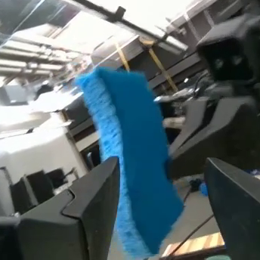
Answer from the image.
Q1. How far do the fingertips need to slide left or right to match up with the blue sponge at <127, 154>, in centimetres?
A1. 1.9 centimetres to the left

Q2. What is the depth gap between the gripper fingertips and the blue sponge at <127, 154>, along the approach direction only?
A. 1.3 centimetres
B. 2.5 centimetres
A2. B. 2.5 centimetres

